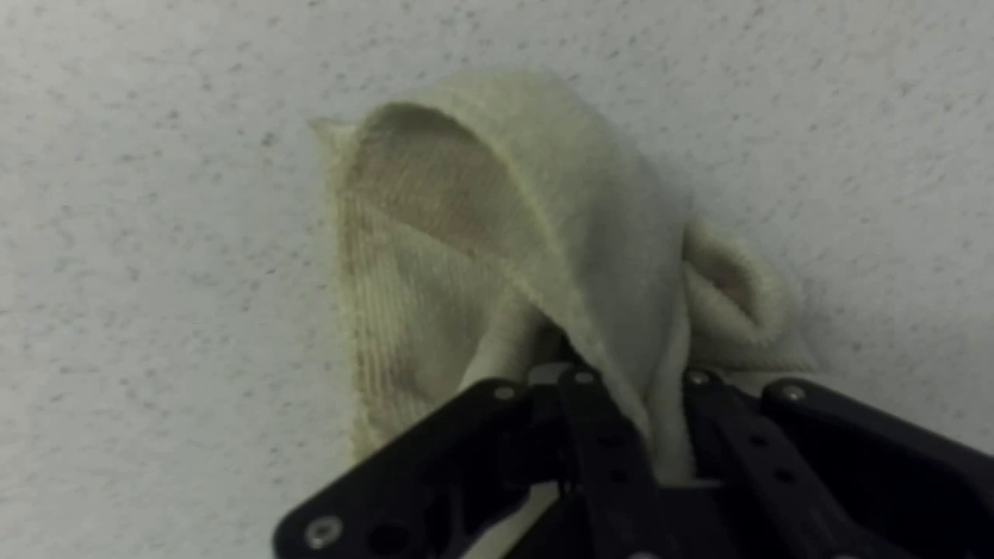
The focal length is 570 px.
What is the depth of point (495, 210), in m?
0.14
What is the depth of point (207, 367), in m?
0.17
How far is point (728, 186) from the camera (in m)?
0.17
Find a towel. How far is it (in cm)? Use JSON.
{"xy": [523, 239], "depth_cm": 14.1}
